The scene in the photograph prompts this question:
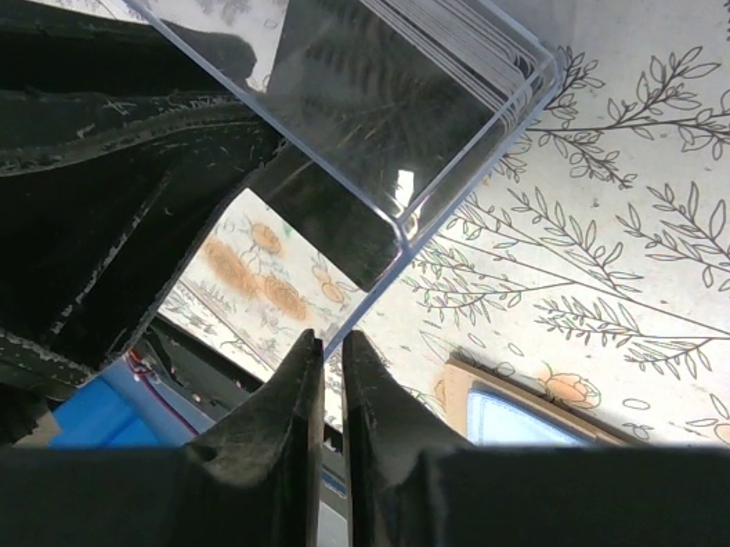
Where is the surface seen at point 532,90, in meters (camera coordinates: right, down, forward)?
(0.034, -0.037, 0.121)

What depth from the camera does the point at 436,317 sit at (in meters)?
0.22

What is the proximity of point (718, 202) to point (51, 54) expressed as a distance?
13.9cm

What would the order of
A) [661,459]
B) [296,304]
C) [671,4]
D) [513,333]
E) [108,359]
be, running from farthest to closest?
1. [296,304]
2. [513,333]
3. [108,359]
4. [671,4]
5. [661,459]

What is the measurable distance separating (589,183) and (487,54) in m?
0.04

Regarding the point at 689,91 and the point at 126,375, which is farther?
the point at 126,375

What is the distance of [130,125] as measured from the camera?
0.346 feet

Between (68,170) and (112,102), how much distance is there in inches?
0.58

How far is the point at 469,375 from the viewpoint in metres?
0.23

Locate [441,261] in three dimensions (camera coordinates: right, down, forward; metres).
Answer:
(0.025, -0.004, 0.198)

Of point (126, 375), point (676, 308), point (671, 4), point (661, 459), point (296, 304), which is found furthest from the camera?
point (126, 375)

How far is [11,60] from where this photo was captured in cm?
10.7

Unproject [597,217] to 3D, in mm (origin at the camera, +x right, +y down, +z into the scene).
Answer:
(57, -14, 149)

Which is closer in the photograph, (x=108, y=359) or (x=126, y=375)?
(x=108, y=359)

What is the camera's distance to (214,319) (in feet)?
1.25

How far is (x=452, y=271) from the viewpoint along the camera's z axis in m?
0.20

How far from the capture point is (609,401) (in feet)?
0.63

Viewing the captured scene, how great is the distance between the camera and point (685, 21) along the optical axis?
0.11m

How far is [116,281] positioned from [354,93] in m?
0.07

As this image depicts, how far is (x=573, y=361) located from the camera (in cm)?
19.0

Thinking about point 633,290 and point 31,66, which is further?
point 633,290

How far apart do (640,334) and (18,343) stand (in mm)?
150
